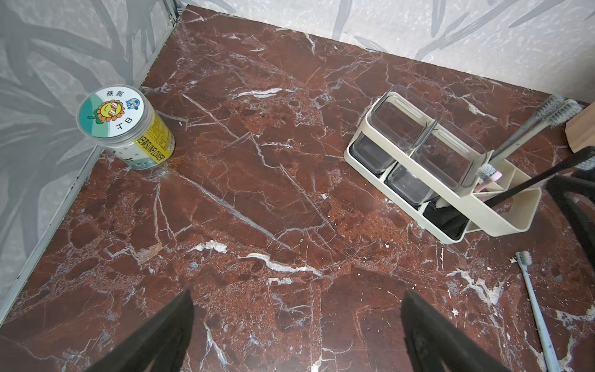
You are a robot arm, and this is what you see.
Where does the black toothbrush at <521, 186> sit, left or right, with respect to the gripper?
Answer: Right, no doubt.
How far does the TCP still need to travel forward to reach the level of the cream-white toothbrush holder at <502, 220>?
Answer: 13.7 cm forward.
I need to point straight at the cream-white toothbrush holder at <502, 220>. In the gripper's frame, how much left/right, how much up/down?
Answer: Shift 24.2 cm right and 5.7 cm down.
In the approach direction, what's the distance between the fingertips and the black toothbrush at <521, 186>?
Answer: Still 16.2 cm.
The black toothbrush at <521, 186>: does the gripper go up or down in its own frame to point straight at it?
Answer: Move down.
